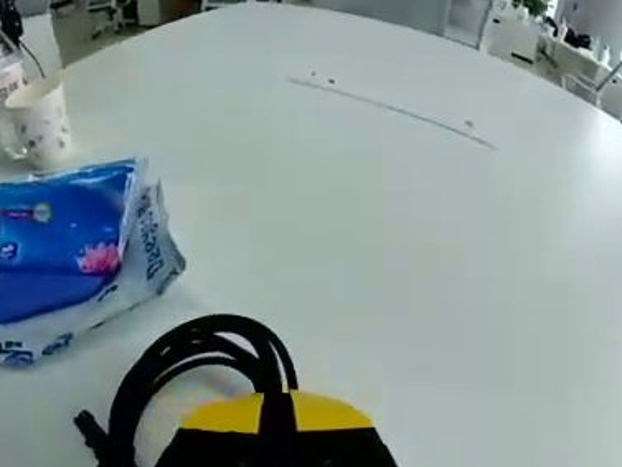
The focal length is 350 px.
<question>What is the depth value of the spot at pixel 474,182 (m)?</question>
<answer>Roughly 0.323m from the viewpoint.</answer>
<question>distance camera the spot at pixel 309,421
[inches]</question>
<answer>I'd say 3.3in.</answer>
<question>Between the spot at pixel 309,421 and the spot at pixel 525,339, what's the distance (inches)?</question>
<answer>Just about 7.7in.</answer>
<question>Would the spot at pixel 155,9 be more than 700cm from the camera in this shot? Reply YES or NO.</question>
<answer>NO</answer>
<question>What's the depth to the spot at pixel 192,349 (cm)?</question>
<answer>The depth is 16.6cm.</answer>
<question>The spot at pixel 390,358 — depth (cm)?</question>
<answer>It's roughly 19.0cm from the lens.</answer>
